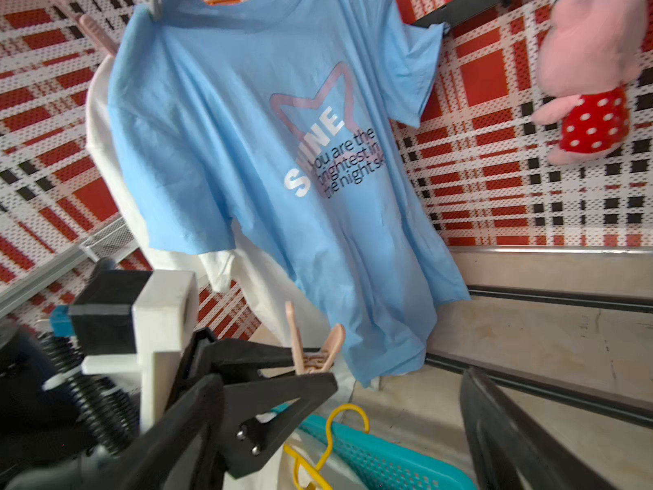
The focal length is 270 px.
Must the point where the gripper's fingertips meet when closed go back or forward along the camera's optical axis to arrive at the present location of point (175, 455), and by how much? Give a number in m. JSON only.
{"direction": "back", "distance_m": 0.022}

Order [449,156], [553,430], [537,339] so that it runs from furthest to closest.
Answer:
1. [449,156]
2. [537,339]
3. [553,430]

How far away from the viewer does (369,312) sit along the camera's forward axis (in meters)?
0.45

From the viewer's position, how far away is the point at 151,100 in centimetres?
29.0

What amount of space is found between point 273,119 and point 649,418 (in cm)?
54.4

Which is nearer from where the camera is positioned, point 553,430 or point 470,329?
point 553,430

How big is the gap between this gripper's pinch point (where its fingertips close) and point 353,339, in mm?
371

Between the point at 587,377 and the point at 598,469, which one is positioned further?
the point at 587,377

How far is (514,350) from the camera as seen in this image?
44.1 centimetres

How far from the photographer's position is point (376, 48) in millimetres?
420

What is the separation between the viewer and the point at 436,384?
0.46 meters

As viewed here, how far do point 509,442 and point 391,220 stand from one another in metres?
0.39

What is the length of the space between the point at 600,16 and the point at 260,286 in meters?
0.54

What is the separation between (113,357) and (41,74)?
70.7cm

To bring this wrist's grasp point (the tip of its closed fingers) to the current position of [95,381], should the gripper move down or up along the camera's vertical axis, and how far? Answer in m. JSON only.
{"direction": "down", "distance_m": 0.023}

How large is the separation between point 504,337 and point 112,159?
633 mm

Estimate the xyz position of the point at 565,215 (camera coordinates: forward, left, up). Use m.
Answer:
(0.534, -0.488, 0.056)

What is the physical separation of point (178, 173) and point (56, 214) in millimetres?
458

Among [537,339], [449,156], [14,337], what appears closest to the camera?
[14,337]

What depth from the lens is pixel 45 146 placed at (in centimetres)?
55.8

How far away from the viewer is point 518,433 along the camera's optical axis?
0.07m

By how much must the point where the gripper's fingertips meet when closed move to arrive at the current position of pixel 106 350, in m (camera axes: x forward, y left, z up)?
(0.042, 0.111, 0.002)

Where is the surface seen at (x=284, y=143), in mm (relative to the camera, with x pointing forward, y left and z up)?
(346, 52, 119)

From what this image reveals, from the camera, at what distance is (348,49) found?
0.39 metres

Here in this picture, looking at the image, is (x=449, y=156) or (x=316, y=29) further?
(x=449, y=156)

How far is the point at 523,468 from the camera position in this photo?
0.06 m

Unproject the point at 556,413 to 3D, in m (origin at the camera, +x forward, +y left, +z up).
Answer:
(0.358, -0.311, -0.211)
